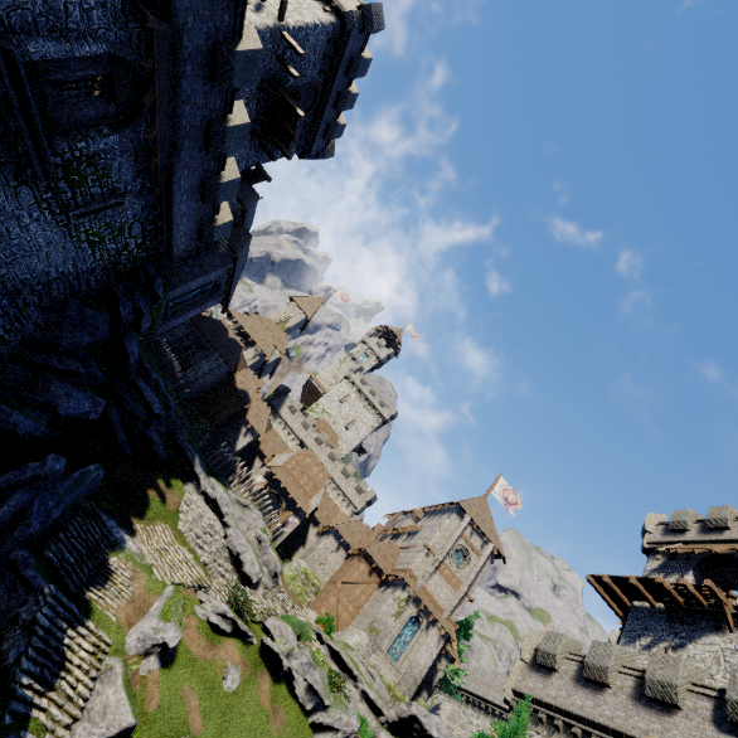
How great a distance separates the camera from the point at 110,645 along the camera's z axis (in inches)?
647

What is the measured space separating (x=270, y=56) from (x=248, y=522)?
30.5 m

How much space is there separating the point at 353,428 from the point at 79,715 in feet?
177

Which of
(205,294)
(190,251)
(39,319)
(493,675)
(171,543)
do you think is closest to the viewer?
(39,319)

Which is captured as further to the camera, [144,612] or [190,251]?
[190,251]

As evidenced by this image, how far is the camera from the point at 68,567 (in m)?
16.8

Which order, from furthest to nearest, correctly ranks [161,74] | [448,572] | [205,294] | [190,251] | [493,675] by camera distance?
1. [493,675]
2. [448,572]
3. [205,294]
4. [190,251]
5. [161,74]

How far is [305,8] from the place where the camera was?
2353 centimetres

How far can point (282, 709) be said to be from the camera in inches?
845

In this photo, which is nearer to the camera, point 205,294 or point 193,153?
point 193,153

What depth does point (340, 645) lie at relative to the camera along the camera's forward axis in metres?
30.4

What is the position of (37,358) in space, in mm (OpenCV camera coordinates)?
(-16252, -538, 19345)

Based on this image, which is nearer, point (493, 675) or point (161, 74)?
point (161, 74)

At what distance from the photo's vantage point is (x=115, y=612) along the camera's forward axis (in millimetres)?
17543

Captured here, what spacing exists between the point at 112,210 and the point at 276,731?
25718 millimetres

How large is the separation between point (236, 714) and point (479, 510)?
28703mm

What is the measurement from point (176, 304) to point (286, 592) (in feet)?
77.4

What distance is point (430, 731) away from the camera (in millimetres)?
26938

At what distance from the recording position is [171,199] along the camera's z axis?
59.4 feet

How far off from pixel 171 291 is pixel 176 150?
34.4 feet

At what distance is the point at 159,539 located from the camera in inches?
973

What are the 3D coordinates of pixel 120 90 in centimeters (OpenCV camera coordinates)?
(-846, -947, 1334)

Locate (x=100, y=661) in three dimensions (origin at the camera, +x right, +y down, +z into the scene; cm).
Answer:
(-1058, 1147, 1579)
